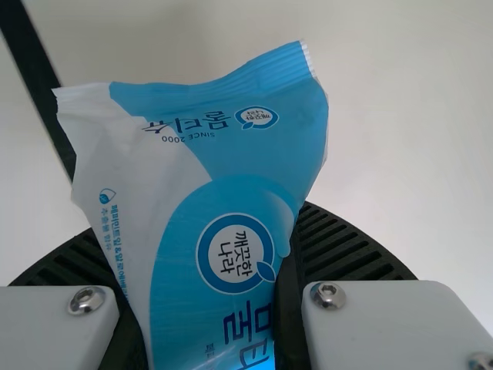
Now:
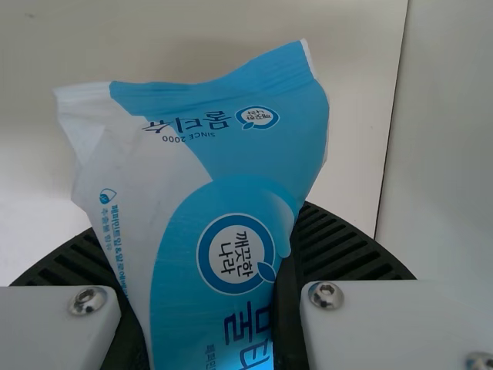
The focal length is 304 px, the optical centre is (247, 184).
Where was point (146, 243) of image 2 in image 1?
moved
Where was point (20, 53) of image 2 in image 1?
out of view
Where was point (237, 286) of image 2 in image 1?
moved
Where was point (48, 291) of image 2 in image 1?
on the gripper
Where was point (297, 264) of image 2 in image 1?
on the gripper
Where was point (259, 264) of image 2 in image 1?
moved
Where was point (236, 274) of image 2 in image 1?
moved
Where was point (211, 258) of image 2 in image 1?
moved
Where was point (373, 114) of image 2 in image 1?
out of view
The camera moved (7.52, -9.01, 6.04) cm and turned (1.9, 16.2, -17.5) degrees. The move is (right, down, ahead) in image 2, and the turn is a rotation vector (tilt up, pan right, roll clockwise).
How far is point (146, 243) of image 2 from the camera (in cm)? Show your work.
Match in image 1: it moved, so can't triangulate
Depth by eye ≈ 7.1 cm
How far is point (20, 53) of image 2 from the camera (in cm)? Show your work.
Match in image 1: out of view, so can't triangulate
Depth by eye ≈ 11.2 cm
